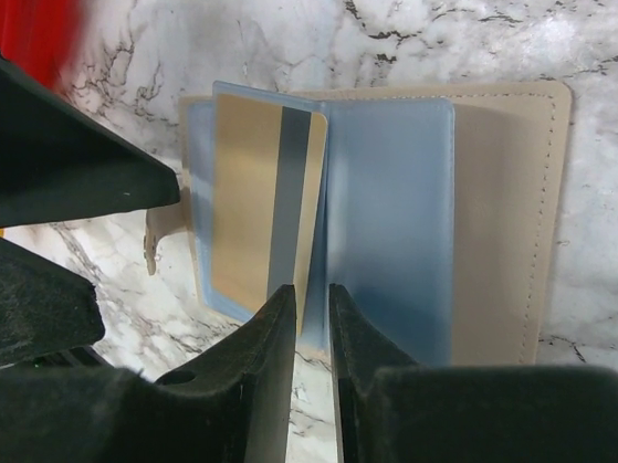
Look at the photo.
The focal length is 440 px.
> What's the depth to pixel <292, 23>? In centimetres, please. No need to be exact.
Approximately 15 cm
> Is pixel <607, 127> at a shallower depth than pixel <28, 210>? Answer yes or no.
Yes
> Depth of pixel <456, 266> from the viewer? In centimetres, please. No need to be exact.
Approximately 13 cm
